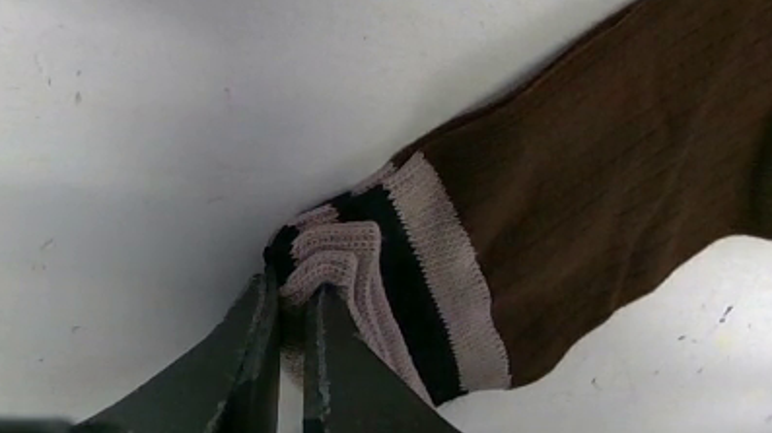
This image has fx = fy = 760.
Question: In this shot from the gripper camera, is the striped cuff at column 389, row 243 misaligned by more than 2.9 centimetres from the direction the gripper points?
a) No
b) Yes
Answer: a)

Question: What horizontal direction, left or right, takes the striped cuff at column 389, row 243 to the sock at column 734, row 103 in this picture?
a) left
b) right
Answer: b)

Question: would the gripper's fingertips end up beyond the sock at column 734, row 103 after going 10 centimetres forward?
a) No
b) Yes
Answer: b)

